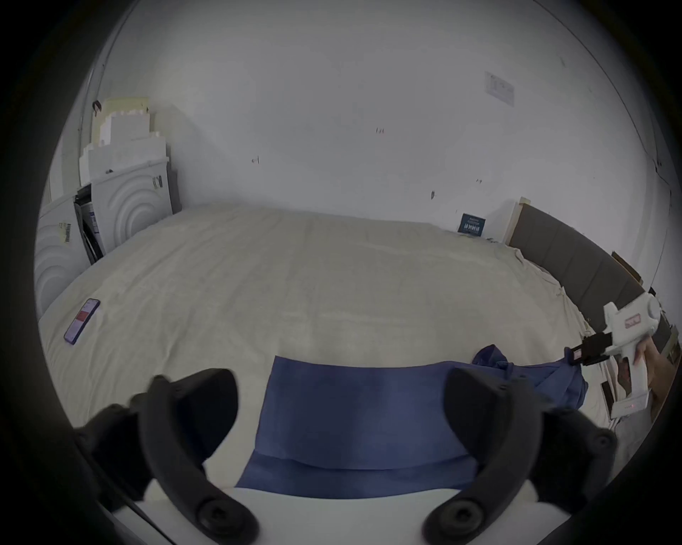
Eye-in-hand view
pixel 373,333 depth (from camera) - 36.2 centimeters.
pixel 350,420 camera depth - 22.3 centimeters.
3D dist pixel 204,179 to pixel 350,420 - 137.0 centimeters.
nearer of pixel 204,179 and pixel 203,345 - Pixel 203,345.
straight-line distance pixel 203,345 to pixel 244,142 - 105.5 centimeters.
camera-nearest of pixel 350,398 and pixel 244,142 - Pixel 350,398.
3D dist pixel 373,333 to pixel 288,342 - 15.4 centimeters.
